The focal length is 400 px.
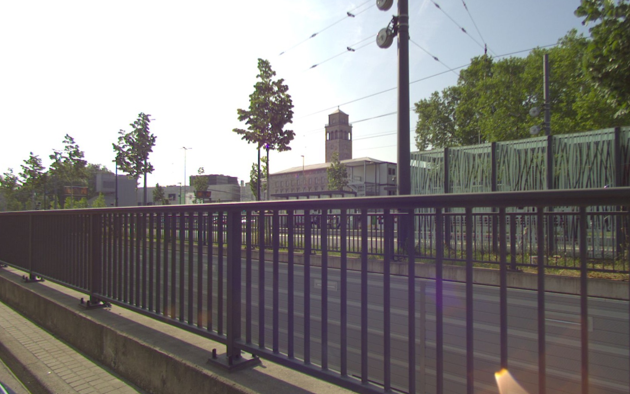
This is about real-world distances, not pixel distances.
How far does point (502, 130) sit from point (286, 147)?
3225cm

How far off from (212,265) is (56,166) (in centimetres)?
1966

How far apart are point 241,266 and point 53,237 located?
6775mm

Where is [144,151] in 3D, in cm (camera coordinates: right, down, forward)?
(-842, -218, 1991)

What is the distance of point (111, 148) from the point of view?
20027 mm

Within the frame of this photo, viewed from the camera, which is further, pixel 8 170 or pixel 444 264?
pixel 8 170

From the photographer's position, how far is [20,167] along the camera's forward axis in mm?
33775

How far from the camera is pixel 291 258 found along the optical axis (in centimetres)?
1021

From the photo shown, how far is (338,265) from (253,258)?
10.1 feet

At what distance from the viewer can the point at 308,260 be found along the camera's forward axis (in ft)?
32.2

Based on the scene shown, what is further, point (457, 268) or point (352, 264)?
point (352, 264)

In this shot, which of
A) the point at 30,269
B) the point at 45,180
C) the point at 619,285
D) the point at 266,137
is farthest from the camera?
the point at 45,180

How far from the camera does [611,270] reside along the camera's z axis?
5.85 metres

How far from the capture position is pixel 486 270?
687 centimetres

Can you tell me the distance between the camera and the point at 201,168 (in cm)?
4558

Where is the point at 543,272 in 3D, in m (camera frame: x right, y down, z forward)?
(3.74, 1.19, 6.35)

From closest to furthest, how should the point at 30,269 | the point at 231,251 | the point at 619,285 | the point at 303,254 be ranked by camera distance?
1. the point at 619,285
2. the point at 30,269
3. the point at 303,254
4. the point at 231,251

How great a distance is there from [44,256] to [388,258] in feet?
19.6

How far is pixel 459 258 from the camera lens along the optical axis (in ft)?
24.1

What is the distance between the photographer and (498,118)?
38.3 m

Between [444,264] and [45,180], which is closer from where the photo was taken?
[444,264]

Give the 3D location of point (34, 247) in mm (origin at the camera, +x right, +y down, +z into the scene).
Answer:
(-3916, 689, 5651)

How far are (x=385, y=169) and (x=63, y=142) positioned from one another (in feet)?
118
